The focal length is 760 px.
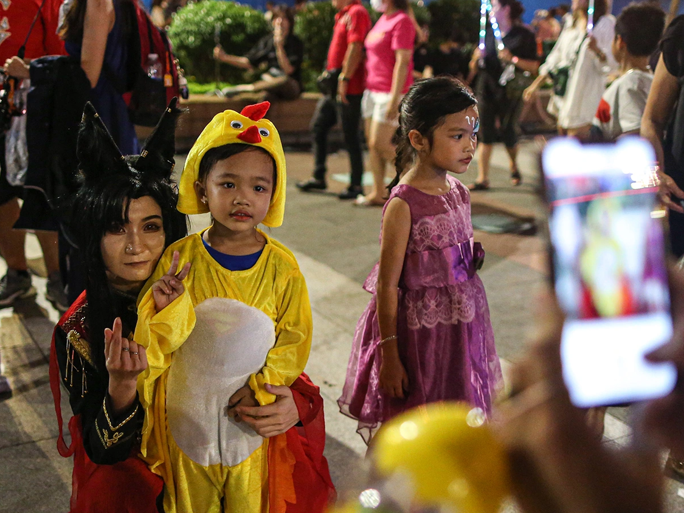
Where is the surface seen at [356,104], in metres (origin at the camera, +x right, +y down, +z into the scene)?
(0.13, -1.45, 7.28)

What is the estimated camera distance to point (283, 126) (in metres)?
10.1

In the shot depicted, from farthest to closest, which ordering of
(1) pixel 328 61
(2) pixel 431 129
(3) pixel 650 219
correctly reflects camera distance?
(1) pixel 328 61 > (2) pixel 431 129 > (3) pixel 650 219

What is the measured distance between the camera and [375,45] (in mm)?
6593

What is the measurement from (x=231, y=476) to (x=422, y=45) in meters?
7.16

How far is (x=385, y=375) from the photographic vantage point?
249cm

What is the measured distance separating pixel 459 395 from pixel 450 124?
892mm

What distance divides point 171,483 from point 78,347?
47 centimetres

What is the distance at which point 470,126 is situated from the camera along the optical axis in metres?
2.41

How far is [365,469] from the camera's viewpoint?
0.77 m

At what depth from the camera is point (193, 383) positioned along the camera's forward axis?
6.71ft

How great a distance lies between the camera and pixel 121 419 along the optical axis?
197cm

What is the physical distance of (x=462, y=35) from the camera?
27.9 feet

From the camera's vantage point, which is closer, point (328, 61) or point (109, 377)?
point (109, 377)

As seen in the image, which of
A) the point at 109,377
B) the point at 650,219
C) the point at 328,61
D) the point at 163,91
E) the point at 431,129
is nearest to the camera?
the point at 650,219

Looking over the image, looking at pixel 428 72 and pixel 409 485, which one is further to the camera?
pixel 428 72

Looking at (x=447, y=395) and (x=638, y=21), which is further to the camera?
(x=638, y=21)

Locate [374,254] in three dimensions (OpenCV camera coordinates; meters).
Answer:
(0.24, -0.01, 5.71)

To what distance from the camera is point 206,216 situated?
6.47 metres

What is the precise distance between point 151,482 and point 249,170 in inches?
36.0

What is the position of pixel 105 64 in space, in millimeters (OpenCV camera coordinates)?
(-1176, -953, 3725)

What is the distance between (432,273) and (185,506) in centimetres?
105

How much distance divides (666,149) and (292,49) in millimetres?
6647
